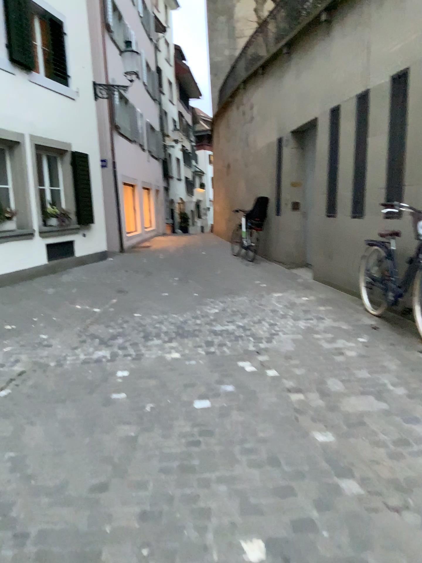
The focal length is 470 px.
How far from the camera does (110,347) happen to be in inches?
179

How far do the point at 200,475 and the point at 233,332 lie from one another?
100 inches

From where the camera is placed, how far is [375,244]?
457 centimetres

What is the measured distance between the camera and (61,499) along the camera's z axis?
214 cm

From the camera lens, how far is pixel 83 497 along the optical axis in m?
2.14

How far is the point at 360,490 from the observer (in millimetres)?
2020

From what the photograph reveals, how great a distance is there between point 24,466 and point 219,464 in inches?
41.3

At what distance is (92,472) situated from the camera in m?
2.34

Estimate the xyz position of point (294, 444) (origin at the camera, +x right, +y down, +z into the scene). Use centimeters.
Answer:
(45, 89, 246)

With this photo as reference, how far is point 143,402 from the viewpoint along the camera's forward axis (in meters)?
3.18

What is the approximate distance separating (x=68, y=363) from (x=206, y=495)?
244 cm

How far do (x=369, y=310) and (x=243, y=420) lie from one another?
2.44 m

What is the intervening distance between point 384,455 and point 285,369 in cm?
133

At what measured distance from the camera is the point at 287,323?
4871 millimetres

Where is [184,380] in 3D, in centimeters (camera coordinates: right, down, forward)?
(-19, 80, 352)

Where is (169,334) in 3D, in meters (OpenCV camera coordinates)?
(-0.43, 0.62, 4.86)

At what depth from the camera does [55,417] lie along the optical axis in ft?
10.0

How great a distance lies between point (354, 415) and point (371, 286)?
216 cm
